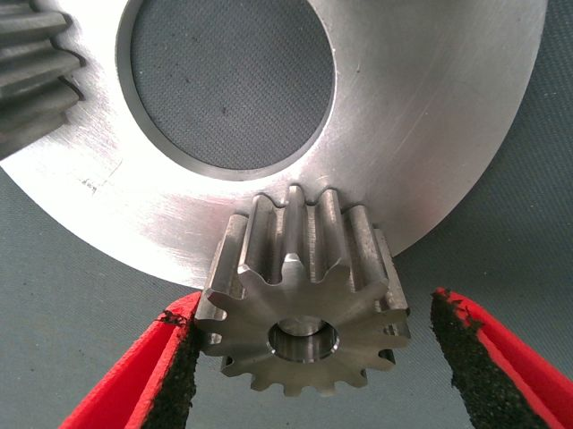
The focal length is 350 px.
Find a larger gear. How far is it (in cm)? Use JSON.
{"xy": [304, 295], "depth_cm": 7.2}
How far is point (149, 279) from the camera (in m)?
0.12
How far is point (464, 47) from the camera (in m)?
0.07
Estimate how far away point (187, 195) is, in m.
0.10
